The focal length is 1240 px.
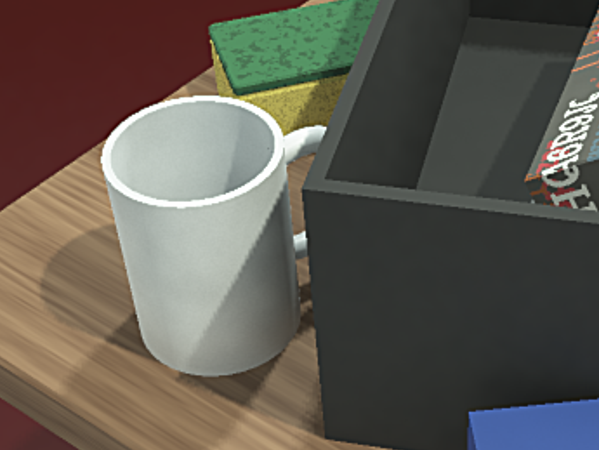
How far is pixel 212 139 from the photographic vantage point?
1.608 ft

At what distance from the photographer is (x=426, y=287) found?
15.51 inches

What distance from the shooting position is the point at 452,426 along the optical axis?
0.435 meters

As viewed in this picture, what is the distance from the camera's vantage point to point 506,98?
60.8 cm

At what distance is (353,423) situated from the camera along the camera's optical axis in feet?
1.471

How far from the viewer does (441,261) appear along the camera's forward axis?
38.5 centimetres

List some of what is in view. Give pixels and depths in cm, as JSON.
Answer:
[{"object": "mug", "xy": [212, 249], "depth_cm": 44.5}]

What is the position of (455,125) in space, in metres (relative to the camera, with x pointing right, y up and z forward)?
(0.075, 0.048, 0.594)

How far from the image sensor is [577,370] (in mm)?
401

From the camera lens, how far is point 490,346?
0.404 metres
